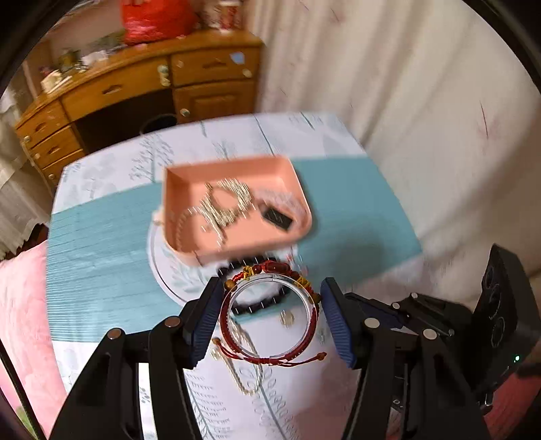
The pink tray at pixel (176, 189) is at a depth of 27.4 cm.
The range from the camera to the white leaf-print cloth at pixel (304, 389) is 19.9 cm.
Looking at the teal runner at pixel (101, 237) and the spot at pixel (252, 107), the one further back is the spot at pixel (252, 107).
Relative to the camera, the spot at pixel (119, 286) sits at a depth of 21.7 cm.
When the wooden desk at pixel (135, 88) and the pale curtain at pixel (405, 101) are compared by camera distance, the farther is the wooden desk.
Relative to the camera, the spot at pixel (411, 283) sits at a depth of 28.1 cm.
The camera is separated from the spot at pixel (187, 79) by 59.9 cm.
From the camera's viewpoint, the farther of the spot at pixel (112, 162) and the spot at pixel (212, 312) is the spot at pixel (112, 162).
